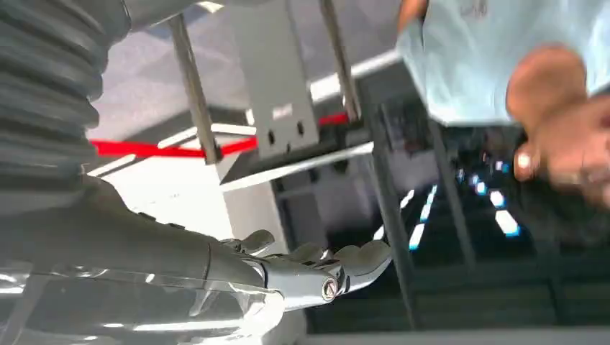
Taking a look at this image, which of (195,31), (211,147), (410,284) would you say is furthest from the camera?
(410,284)

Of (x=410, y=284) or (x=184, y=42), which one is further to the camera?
(x=410, y=284)

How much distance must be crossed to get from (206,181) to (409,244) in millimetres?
2239

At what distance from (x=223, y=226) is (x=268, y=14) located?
2395 mm

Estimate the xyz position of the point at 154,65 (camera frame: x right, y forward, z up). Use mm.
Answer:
(-1047, 2141, 757)

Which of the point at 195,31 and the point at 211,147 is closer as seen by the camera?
the point at 211,147

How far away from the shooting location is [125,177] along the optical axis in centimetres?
357.5

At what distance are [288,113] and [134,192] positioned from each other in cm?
315.7

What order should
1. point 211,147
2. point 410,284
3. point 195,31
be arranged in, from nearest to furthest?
point 211,147
point 195,31
point 410,284

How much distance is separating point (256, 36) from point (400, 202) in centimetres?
270.5

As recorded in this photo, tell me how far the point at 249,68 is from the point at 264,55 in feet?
0.223

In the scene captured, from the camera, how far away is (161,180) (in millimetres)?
3374

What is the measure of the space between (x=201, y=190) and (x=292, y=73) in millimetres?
2442

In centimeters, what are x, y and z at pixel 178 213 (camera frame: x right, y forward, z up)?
(-134.1, 328.5, -40.6)

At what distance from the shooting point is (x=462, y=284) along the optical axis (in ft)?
10.294

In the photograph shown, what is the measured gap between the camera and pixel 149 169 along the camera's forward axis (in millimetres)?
3437

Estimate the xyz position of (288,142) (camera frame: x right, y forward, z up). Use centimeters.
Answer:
(-5.6, 100.9, 10.4)

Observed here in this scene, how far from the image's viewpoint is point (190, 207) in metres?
3.233

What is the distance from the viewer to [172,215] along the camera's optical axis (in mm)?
3317

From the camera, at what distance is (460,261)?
10.316 feet

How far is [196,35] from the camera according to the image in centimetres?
194.9

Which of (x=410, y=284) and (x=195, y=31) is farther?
(x=410, y=284)

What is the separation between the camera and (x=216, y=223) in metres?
3.128
